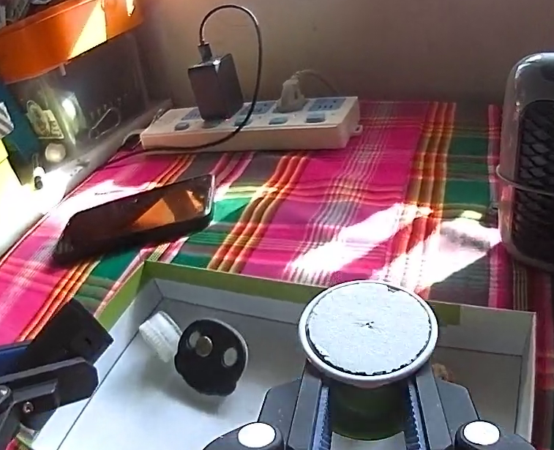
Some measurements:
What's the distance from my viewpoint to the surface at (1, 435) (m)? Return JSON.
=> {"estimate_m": 0.124}
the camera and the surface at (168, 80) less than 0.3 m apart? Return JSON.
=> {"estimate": false}
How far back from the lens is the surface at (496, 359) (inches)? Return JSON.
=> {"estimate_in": 8.0}
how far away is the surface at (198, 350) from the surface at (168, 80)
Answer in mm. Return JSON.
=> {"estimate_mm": 557}
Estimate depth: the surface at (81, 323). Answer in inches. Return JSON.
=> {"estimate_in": 7.3}
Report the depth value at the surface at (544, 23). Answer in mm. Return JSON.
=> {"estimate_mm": 384}
